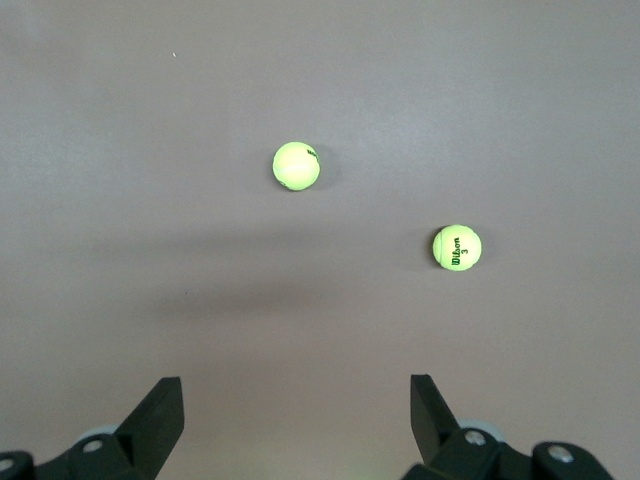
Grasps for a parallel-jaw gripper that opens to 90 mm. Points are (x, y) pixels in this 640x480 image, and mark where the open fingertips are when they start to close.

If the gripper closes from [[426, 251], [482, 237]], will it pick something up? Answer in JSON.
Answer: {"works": true}

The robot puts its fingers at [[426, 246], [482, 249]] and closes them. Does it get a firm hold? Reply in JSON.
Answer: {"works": true}

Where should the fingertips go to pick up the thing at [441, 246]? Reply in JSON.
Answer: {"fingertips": [[438, 271], [471, 221]]}

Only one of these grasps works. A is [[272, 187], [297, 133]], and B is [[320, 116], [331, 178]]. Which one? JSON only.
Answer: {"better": "A", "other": "misses"}

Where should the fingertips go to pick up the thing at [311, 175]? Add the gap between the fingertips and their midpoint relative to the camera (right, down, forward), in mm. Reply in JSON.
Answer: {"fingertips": [[291, 195], [301, 135]], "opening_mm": 87, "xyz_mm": [-38, -109, 561]}

